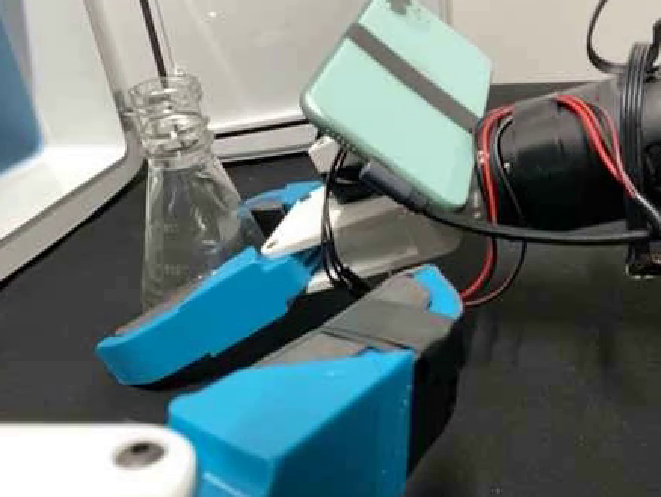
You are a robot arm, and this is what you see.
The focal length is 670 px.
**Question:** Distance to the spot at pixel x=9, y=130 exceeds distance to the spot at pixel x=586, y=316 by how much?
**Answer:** approx. 237 millimeters

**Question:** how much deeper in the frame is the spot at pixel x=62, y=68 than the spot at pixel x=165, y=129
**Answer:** approx. 212 millimeters

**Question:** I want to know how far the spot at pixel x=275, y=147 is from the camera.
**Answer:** approx. 573 millimeters

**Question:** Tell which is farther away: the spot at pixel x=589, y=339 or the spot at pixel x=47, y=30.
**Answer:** the spot at pixel x=47, y=30

